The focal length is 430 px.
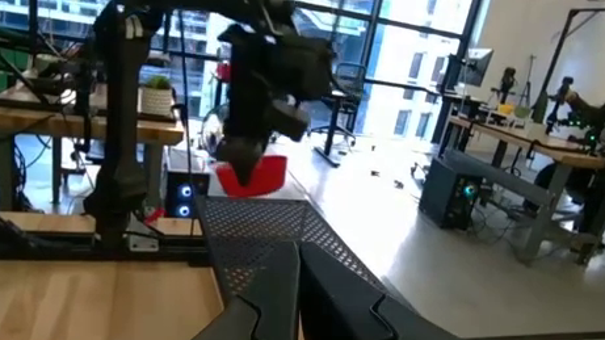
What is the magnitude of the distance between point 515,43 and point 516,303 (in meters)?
3.280

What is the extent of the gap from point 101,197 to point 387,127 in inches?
197.82

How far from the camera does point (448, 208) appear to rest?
11.889ft

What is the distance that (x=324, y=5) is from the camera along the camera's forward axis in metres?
4.971

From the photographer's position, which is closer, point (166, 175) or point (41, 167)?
point (166, 175)

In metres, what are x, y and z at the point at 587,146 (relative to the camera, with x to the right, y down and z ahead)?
(2.085, -0.168, 3.319)

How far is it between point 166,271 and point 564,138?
139.26 inches

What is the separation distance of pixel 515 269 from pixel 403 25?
3168 millimetres

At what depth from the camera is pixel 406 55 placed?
208.60 inches

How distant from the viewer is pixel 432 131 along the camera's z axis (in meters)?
5.566

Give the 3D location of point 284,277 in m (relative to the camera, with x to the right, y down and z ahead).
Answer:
(-0.004, 0.021, 0.083)

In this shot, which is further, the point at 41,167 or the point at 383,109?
the point at 383,109

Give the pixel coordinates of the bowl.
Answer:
[269,176]

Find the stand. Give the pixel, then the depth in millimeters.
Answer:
[269,226], 678 millimeters

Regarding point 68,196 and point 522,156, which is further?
point 522,156

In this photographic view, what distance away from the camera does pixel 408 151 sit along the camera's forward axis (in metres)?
5.509

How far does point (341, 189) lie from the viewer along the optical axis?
4.208 m

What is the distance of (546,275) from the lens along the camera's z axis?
3.164 metres

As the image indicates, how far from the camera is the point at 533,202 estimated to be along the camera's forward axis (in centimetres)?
332.7
